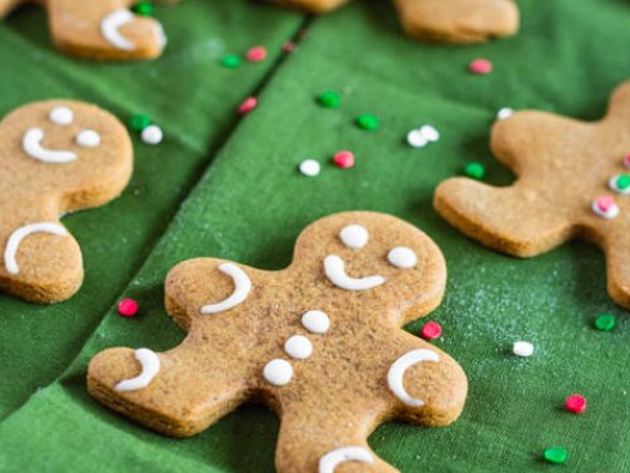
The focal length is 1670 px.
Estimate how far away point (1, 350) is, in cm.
36.3
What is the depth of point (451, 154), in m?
0.413
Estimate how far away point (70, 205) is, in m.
0.390
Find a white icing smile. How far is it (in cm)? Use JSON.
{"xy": [345, 279], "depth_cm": 36.4}
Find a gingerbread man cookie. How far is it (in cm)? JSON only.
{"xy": [305, 356], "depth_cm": 35.1}
